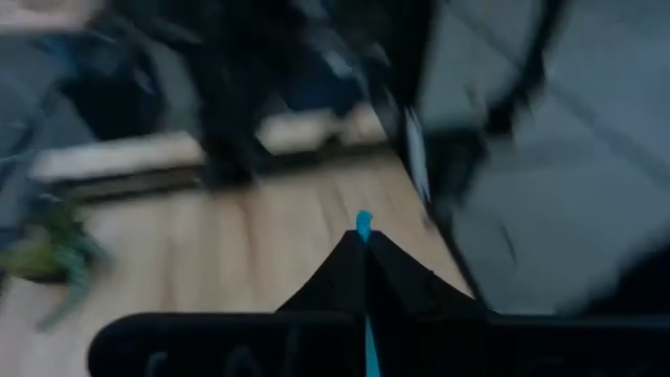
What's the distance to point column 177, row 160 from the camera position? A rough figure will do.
Approx. 700 millimetres.
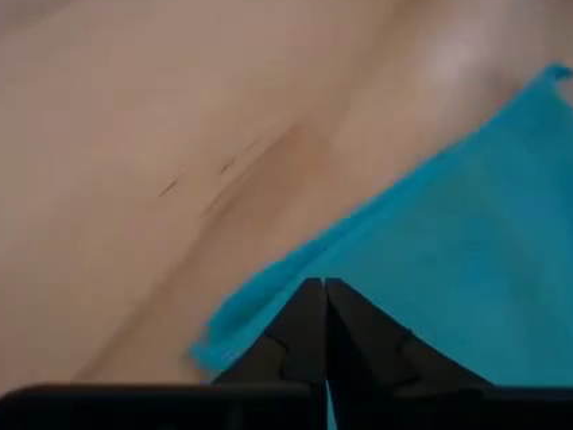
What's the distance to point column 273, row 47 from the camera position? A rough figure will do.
Approx. 195 millimetres.
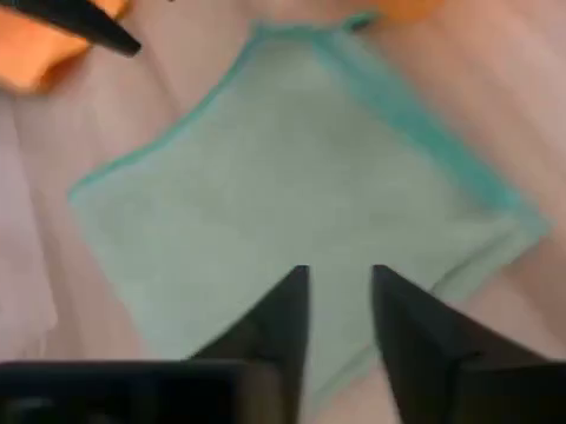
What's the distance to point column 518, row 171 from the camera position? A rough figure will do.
Approx. 178 millimetres.
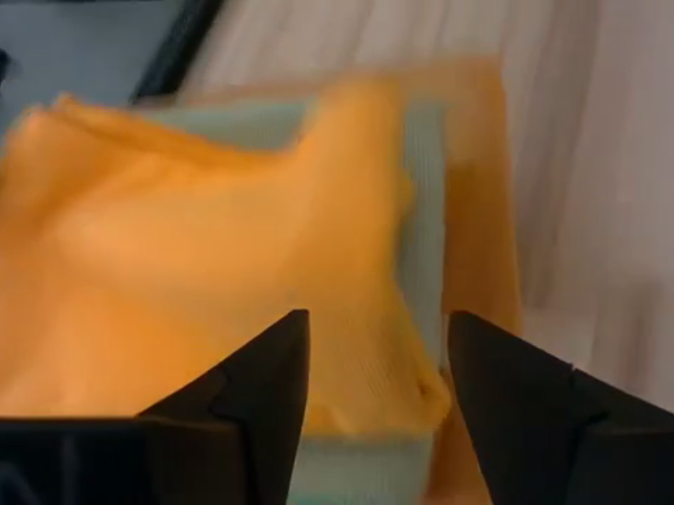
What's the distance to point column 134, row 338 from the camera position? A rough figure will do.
Approx. 174 millimetres.
